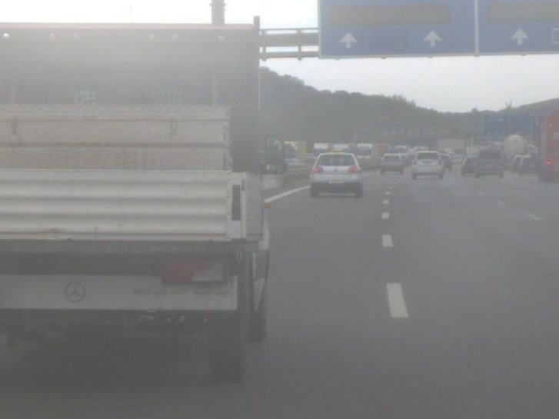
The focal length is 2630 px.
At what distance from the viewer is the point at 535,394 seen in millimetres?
16735

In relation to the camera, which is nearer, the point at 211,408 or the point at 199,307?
the point at 199,307

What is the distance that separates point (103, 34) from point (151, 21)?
0.31 meters

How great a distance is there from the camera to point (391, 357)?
19318mm

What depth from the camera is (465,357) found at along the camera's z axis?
19268mm

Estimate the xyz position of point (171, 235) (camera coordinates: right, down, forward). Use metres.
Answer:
(-0.57, 0.14, 13.90)

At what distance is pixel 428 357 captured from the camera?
1919 cm

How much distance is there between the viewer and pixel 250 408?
15.1m

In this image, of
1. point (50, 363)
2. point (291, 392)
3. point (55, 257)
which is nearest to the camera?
point (55, 257)

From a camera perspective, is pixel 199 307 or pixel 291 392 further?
pixel 291 392

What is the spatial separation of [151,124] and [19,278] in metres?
1.22

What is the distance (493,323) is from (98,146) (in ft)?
27.0

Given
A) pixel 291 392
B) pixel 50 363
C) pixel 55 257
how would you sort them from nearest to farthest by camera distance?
pixel 55 257 < pixel 50 363 < pixel 291 392

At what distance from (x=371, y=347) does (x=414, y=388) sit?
326 cm

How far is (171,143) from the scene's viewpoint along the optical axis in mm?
15839

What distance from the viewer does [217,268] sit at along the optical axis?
1390cm

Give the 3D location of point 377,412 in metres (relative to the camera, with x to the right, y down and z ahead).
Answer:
(0.58, 1.19, 15.53)

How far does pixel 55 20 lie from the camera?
54.5ft

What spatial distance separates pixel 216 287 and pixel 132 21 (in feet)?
9.66

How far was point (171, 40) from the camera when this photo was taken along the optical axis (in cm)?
1662

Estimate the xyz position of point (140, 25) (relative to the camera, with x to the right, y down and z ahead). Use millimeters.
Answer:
(-875, -1152, 16629)

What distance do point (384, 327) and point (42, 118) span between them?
24.5ft
